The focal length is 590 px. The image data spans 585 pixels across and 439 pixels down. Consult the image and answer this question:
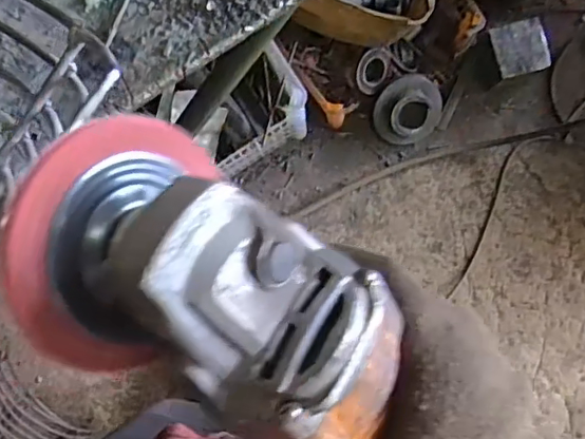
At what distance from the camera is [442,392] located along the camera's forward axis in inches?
8.72

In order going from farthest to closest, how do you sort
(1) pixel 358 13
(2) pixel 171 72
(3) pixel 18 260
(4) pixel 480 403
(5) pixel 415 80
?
(5) pixel 415 80 → (1) pixel 358 13 → (2) pixel 171 72 → (4) pixel 480 403 → (3) pixel 18 260

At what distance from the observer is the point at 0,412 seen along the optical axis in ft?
3.632

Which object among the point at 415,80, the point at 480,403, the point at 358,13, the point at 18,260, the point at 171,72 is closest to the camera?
the point at 18,260

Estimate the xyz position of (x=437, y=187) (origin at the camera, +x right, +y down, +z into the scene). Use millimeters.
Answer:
(293, -65, 1199)

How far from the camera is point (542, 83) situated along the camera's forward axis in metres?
1.191

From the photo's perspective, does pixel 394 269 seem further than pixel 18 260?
Yes

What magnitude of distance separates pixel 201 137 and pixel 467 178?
536mm

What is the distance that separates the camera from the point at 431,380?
22.3cm

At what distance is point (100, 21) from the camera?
32.4cm

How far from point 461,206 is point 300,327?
41.54 inches

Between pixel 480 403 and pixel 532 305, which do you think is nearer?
pixel 480 403

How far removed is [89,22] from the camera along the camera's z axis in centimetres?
32.4

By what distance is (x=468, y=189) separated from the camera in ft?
3.925

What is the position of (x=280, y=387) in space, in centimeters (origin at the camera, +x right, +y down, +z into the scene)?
(-0.4, 5.4, 18.9)

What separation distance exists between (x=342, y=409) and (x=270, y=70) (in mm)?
914

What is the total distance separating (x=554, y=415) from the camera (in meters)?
1.170

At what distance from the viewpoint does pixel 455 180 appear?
1.197 metres

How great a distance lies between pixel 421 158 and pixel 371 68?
0.210m

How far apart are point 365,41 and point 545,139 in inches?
16.79

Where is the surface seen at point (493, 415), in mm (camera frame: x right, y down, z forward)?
(76, 74, 225)

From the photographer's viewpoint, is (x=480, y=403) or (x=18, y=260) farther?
(x=480, y=403)

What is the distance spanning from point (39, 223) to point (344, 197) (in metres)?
1.017
